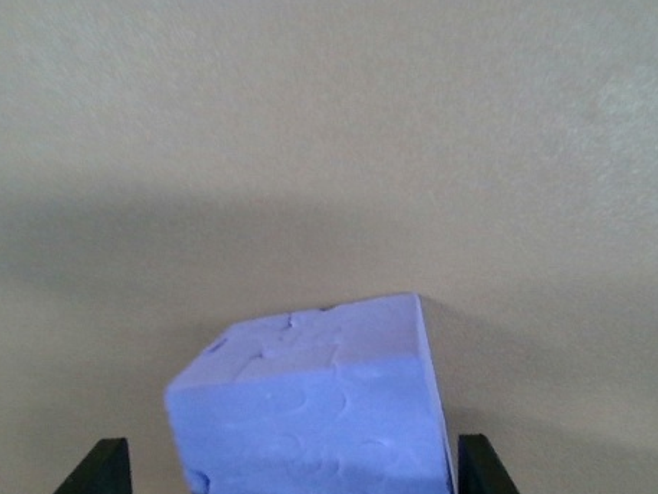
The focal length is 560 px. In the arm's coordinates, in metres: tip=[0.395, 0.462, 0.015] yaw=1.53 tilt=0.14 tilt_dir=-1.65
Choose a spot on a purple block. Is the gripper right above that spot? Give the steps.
Purple block: pixel (308, 422)
Going straight down, the gripper lands at: (296, 444)
Offset right in the image ≈ 0.012 m
Offset up in the image ≈ 0.026 m
Image right, in the arm's axes = (cos(yaw), sin(yaw)) = (cos(1.53), sin(1.53)) = (0.041, 0.999)
Image up, in the arm's axes = (-sin(yaw), cos(yaw)) = (-0.999, 0.041)
Move = offset right × image right + offset up × image up = 0.012 × (0.041, 0.999) + 0.026 × (-0.999, 0.041) = (-0.025, 0.013) m
Target = tip + move = (0.395, 0.462) + (-0.025, 0.013) = (0.370, 0.475) m
Length of the move = √((-0.025)² + 0.013²) = 0.028 m
Lined up (within 0.02 m)? 0.028 ≥ 0.02, so no
